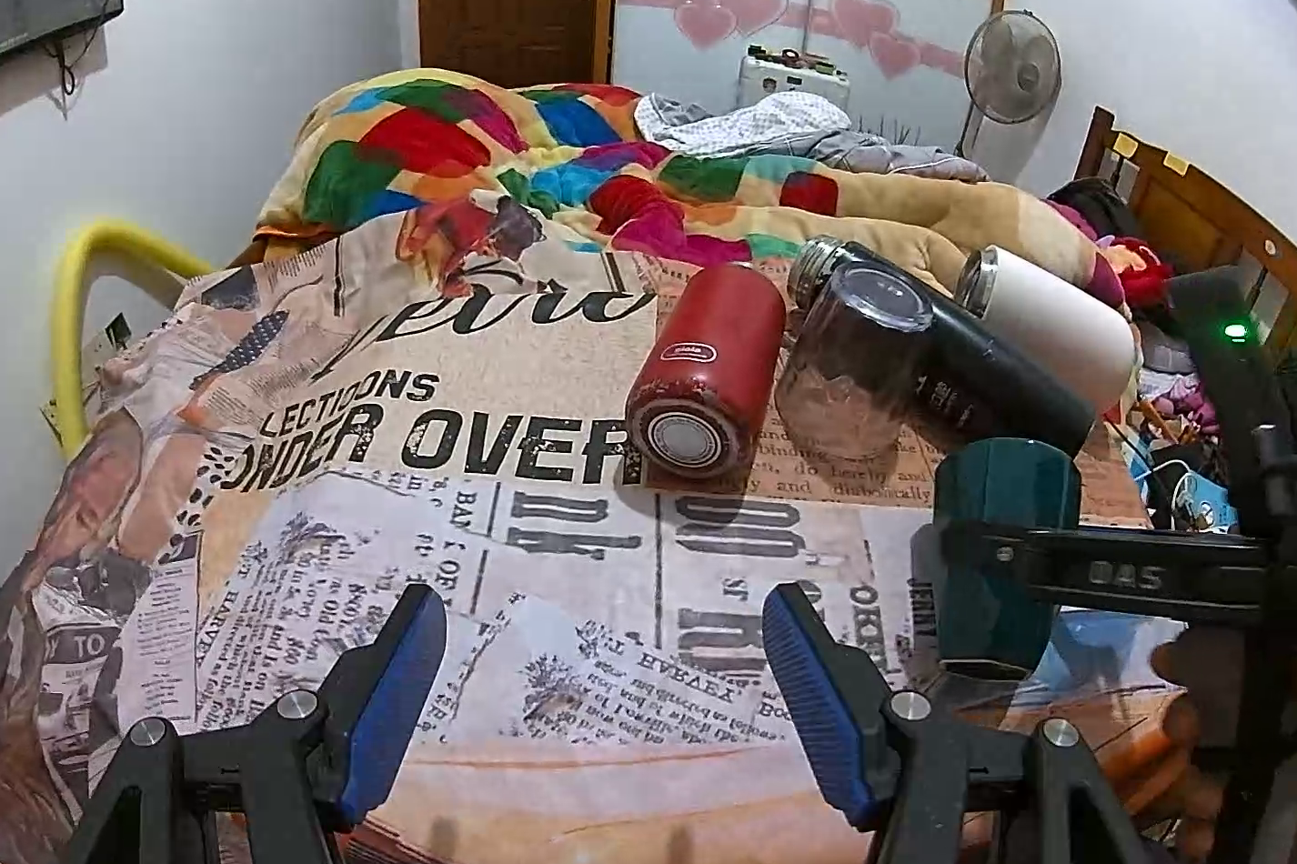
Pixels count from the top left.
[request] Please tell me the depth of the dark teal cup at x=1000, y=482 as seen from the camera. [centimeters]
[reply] Somewhere near 17.4 centimeters.
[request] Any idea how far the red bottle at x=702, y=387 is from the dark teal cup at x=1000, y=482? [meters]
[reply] Around 0.127 meters, point to point.
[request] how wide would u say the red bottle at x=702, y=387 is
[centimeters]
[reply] 5.6 centimeters or so.
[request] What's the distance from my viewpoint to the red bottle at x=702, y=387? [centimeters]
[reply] Depth: 22.0 centimeters.
